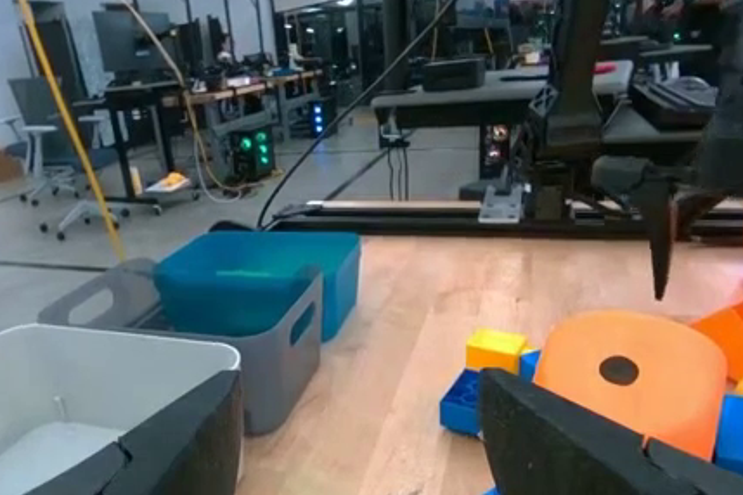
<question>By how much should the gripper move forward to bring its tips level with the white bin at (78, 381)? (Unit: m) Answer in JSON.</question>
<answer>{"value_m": 0.261}</answer>
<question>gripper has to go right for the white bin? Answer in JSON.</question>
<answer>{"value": false}</answer>
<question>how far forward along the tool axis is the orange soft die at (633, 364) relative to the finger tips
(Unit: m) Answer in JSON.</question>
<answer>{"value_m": 0.144}</answer>
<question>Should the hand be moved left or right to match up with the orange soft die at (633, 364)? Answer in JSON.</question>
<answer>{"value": "right"}</answer>
